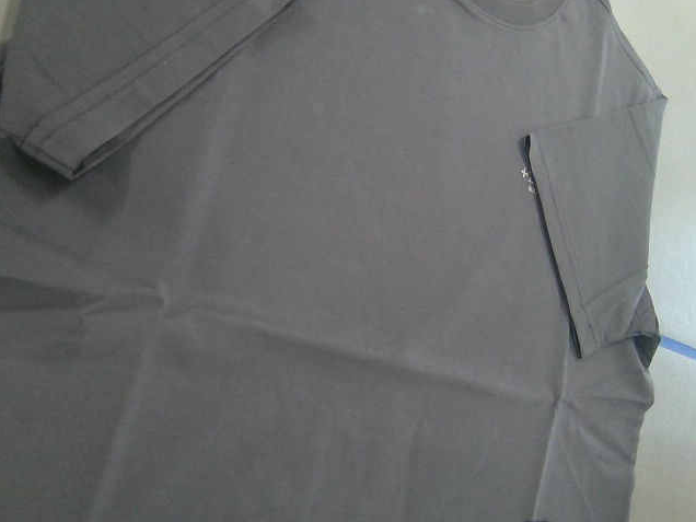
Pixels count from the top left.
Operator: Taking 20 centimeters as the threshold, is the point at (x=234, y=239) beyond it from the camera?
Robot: yes
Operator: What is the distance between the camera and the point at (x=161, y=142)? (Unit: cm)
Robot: 24.9 centimeters
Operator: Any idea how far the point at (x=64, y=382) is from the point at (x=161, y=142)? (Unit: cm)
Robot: 11.8 centimeters
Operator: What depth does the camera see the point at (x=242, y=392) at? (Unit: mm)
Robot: 259 millimeters
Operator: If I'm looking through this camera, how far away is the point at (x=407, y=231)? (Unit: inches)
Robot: 12.6 inches
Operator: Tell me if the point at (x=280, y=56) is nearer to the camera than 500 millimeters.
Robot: yes
